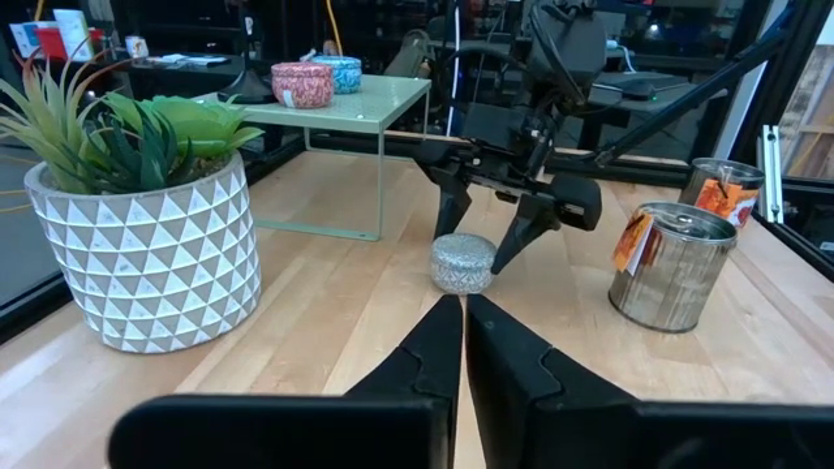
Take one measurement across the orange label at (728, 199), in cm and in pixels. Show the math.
Real span ~ 5.9 cm
Endpoints: (703, 188), (750, 210)
Span in pixels = sqrt((750 - 703)**2 + (210 - 188)**2) = 52 px
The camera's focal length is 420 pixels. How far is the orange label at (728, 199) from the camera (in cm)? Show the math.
Distance = focal length * real span / span in pixels = 420 * 5.9 / 52 = 47.7 cm
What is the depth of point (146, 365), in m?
0.29
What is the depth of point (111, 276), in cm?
26.4
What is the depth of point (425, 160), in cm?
42.6
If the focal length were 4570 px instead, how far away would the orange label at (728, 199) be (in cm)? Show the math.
Distance = focal length * real span / span in pixels = 4570 * 5.9 / 52 = 518.5 cm
